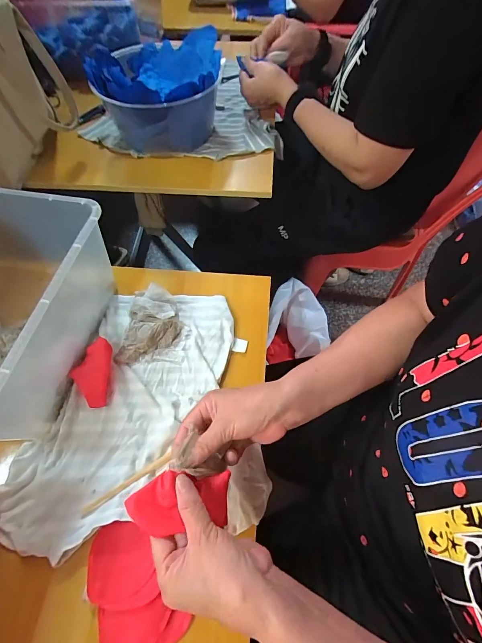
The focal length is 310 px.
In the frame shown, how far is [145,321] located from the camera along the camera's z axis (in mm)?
454

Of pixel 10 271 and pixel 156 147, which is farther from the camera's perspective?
pixel 156 147

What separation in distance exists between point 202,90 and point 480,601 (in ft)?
2.150

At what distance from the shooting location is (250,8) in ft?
3.314

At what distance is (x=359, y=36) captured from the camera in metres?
0.527

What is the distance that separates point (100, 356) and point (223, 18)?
49.32 inches

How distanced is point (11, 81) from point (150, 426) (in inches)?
21.94

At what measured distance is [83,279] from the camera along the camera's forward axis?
431mm

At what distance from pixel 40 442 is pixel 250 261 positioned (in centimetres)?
57.5

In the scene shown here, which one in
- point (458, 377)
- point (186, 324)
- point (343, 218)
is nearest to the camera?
point (458, 377)

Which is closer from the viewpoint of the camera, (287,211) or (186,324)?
(186,324)

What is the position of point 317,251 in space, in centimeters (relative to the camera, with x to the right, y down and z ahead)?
(18.4, -16.6, 73.6)

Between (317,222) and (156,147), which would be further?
(317,222)

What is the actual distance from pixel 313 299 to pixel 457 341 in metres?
0.662

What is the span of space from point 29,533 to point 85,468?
7.7cm

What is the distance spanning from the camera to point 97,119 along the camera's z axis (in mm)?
654

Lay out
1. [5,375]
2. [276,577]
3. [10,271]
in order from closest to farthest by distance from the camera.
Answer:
[276,577] → [5,375] → [10,271]

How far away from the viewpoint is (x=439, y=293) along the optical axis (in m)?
0.307

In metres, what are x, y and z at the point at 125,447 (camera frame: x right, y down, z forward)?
(-0.142, 0.155, 0.379)

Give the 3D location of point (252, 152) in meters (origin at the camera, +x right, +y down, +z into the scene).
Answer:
(0.023, -0.322, 0.586)

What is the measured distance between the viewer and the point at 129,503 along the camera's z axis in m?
0.281

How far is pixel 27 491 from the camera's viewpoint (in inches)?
14.20

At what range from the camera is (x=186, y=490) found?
28.5cm
